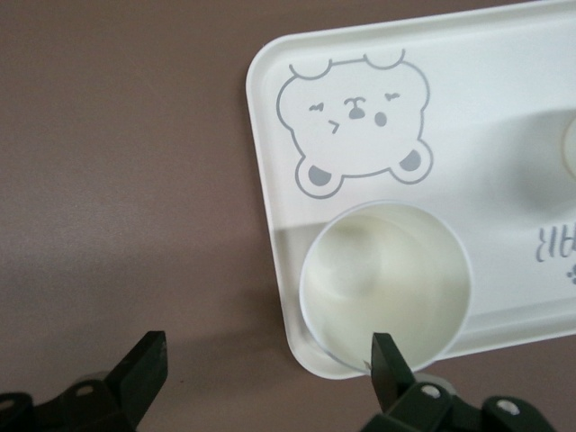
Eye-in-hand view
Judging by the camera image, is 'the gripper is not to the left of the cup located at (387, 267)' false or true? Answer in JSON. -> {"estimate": "false"}
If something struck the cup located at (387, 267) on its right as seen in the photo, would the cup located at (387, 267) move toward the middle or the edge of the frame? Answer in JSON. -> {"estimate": "the middle"}
